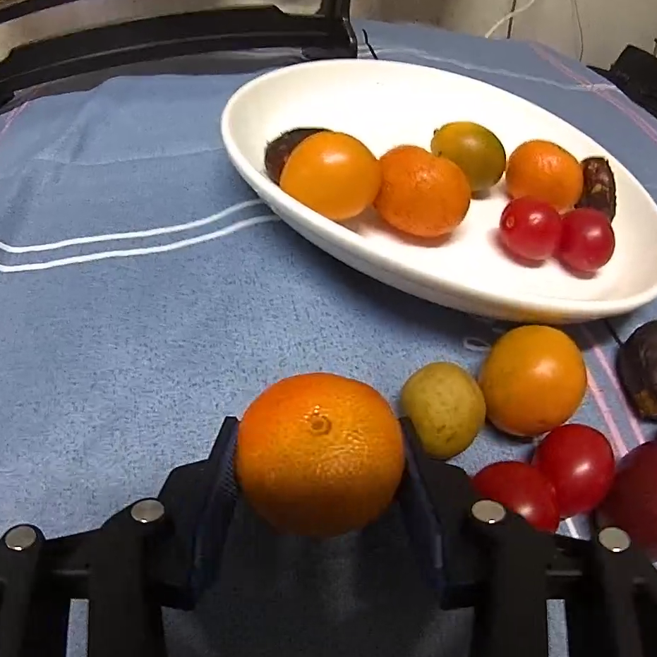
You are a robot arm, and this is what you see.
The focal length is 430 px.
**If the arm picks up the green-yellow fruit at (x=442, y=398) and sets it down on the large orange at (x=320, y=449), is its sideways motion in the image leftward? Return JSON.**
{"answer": "yes"}

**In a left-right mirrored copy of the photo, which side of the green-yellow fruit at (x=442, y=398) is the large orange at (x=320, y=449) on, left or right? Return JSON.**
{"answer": "right"}

